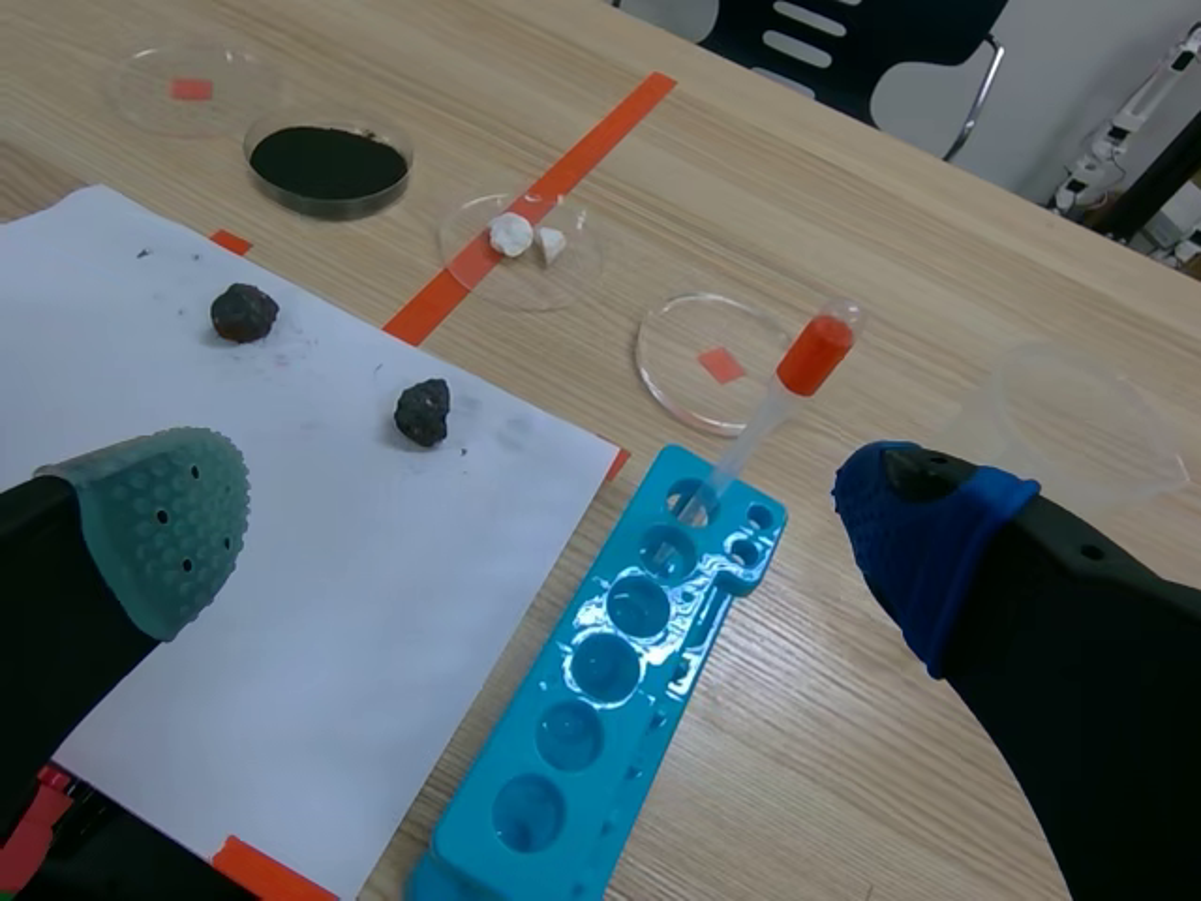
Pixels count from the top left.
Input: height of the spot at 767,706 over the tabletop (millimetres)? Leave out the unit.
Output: 0
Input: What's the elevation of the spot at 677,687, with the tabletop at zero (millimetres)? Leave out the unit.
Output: 19
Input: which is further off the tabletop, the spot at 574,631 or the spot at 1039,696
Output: spot at 1039,696
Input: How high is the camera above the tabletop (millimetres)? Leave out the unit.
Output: 275
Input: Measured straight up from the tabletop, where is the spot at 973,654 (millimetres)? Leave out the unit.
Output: 197
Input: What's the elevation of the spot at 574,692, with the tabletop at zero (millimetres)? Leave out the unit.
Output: 20
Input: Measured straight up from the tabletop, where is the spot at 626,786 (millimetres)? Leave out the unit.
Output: 16
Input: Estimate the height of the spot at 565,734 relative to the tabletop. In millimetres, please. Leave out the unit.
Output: 17
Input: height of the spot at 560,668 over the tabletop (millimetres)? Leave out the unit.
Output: 20
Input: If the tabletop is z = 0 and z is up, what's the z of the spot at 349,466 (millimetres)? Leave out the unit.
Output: 0
